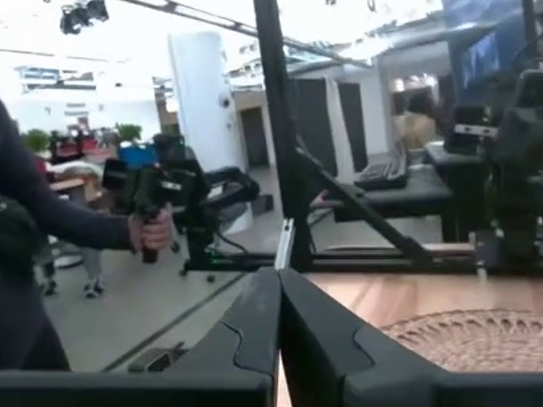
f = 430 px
How far off is the surface at <81, 7> from whoever took this picture? [m] Format: JSON
=> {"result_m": 4.10}
Between the surface at <353, 115> and the surface at <81, 7>, what's the distance? [m] Format: JSON
=> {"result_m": 2.93}
What's the distance from my viewpoint to the surface at <63, 136>? [m] Format: JSON
=> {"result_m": 3.65}
Can you tell how far the surface at <356, 28> is from the camera? [m] Format: JSON
=> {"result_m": 4.50}
In this picture, how far from the camera is the surface at <489, 216>? [m] Format: JSON
=> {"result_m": 0.70}
Am I right that the surface at <523, 327> is closer to the camera than the surface at <48, 5>, or not? Format: JSON
=> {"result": true}
What depth does the camera see the surface at <353, 115> at? [m] Format: JSON
=> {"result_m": 4.66}
what's the real distance the surface at <523, 327> to the surface at <63, 136>
[m] Format: JSON
=> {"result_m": 3.84}
